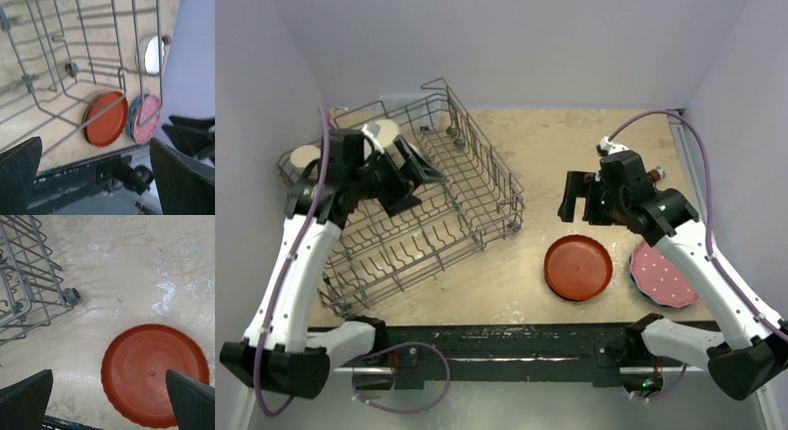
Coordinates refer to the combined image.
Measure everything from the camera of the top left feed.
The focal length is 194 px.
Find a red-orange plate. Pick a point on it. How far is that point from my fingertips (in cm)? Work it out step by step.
Where the fingertips would meet: pixel (94, 140), depth ≈ 14.8 cm
Red-orange plate: pixel (106, 118), depth ≈ 58.1 cm
Forward = object depth − fingertip depth = 58.1 − 14.8 = 43.3 cm
Right of the fingertips ≈ 1.1 cm
Down from the fingertips ≈ 0.6 cm
Distance = √(forward² + right² + down²) = √(43.3² + 1.1² + 0.6²) = 43.3 cm
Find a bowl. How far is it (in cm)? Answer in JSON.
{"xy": [151, 55], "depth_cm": 70.2}
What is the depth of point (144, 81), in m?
0.72
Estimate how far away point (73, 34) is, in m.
0.44
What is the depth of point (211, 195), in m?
0.06
